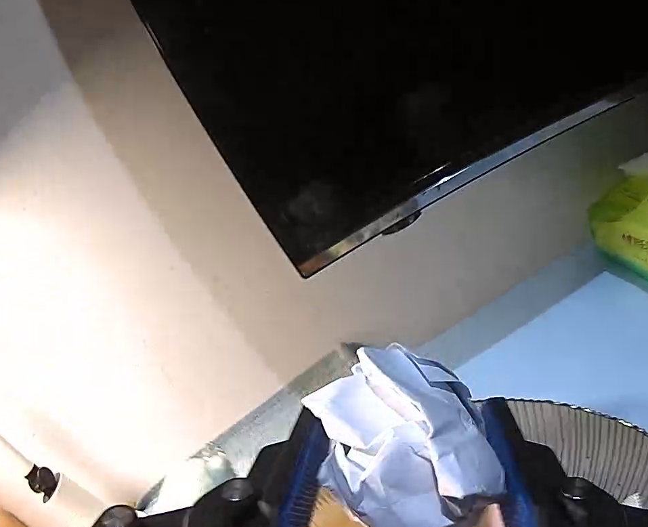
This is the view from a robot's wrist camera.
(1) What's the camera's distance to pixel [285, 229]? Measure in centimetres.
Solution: 21.9 centimetres
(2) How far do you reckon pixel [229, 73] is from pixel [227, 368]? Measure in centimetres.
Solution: 26.3 centimetres
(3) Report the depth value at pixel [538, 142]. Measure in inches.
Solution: 8.3 inches
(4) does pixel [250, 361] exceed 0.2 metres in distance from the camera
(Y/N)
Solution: Y
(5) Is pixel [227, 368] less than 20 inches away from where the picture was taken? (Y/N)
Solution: Y
